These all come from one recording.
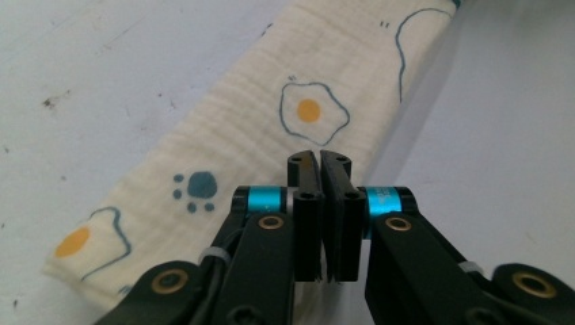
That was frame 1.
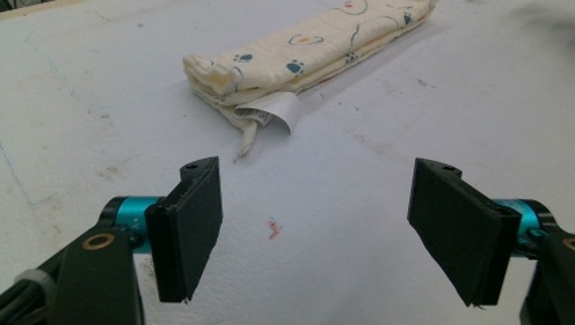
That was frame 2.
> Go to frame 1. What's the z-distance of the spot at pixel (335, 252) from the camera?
Its depth is about 3.1 inches.
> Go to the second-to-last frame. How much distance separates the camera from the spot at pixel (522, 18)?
It's roughly 7.1 inches from the lens.
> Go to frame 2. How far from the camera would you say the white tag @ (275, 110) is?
Maybe 7.9 inches.
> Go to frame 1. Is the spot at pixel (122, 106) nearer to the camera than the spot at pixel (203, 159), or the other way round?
The closer one is the spot at pixel (203, 159).
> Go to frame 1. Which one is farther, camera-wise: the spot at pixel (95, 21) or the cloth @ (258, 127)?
The spot at pixel (95, 21) is farther.
